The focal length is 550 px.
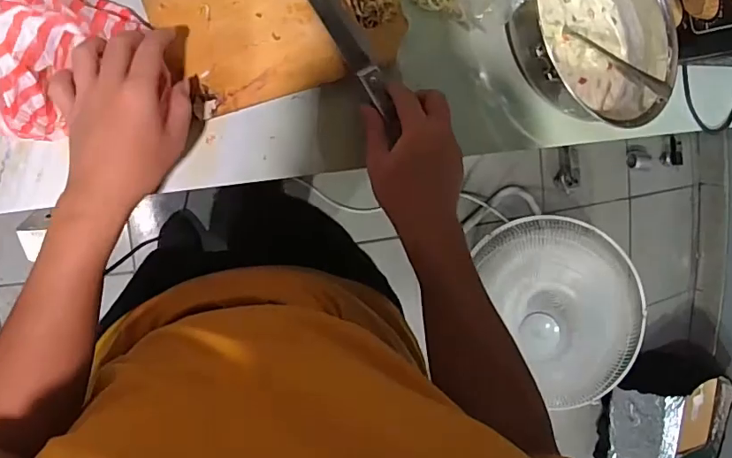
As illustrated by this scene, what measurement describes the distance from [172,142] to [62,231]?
0.102 m

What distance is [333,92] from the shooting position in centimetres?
49.5

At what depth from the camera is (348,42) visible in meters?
0.484

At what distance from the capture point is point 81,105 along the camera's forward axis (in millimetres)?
343

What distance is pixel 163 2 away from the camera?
0.432 m

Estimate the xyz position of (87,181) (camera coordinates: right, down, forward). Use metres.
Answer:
(-0.189, -0.033, 0.337)

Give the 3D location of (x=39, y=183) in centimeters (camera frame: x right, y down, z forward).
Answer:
(-29.3, -4.1, 42.9)

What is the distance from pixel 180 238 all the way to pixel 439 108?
105.5cm

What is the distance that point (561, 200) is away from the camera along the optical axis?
1667 mm

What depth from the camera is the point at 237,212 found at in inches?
51.23

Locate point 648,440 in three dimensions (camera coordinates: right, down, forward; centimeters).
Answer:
(103.3, 70.5, 160.7)

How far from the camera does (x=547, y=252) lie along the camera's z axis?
4.043ft

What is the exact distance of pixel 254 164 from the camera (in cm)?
48.8

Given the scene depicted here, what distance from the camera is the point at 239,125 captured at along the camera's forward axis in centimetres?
47.5
